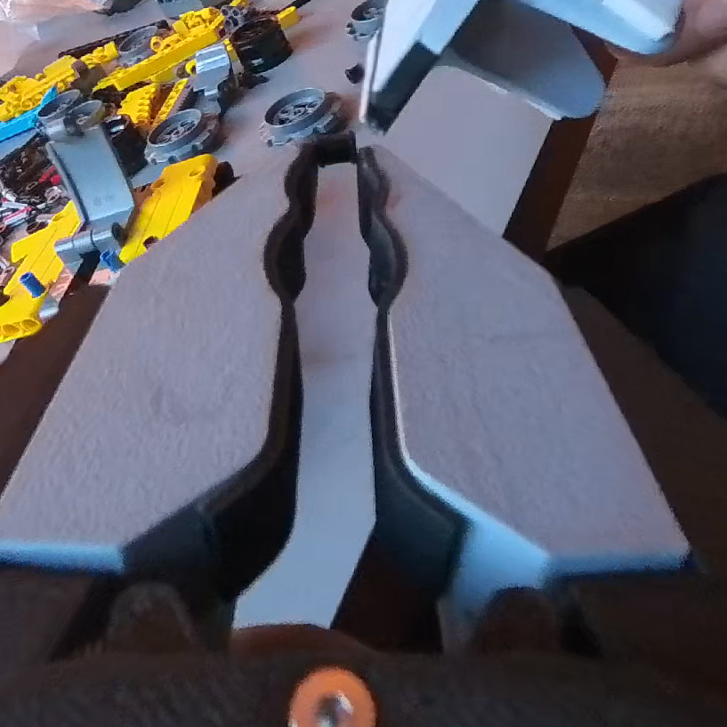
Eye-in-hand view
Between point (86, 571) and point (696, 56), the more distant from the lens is point (696, 56).
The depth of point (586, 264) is 33.5 centimetres.
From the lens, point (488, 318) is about 9.1 centimetres away.
